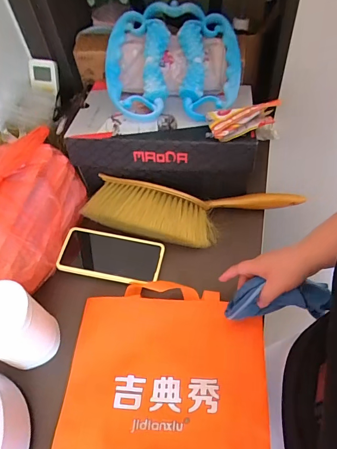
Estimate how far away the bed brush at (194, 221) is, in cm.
61.0
